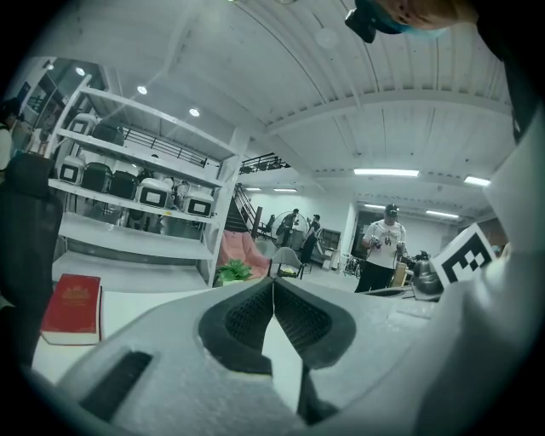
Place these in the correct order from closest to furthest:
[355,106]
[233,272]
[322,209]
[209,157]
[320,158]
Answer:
[233,272] < [355,106] < [209,157] < [320,158] < [322,209]

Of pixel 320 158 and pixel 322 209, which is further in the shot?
pixel 322 209

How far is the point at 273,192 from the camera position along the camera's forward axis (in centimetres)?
596.9

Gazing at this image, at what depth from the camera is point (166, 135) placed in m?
1.166

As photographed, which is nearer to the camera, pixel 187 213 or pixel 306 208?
pixel 187 213

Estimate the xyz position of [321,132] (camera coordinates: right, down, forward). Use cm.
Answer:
(89.9, -152.6, 205.2)

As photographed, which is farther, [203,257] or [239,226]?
[239,226]

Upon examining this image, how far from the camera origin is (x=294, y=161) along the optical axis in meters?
3.052

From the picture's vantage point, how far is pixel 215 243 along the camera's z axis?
4.758 ft

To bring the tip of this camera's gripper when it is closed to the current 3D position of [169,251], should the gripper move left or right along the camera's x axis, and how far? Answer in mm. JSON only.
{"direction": "left", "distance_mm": 1063}

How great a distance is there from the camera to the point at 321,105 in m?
1.430

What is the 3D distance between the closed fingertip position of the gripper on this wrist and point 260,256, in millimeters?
1911

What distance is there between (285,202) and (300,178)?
4.806 feet

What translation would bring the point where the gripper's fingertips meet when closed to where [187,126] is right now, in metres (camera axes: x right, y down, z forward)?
(-0.837, -0.918, 0.860)

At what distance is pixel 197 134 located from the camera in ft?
3.594

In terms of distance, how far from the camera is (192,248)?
55.86 inches

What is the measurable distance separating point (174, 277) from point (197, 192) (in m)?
1.142

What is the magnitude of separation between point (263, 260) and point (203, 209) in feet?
3.634

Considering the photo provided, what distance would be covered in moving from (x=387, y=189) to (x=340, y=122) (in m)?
3.153

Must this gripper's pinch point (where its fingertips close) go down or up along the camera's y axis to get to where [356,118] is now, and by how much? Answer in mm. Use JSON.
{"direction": "up", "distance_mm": 1501}

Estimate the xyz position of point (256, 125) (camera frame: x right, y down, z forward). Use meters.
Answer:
(-0.299, -1.667, 2.104)

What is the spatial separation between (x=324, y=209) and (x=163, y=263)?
4.745 m

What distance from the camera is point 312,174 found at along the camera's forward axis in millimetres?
3721

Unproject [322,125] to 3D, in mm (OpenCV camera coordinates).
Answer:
(853, -1540, 1871)

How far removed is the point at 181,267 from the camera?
62.70 inches

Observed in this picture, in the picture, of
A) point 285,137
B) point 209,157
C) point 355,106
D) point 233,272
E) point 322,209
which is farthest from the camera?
point 322,209

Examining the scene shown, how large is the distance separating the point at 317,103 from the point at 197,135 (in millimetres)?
1669
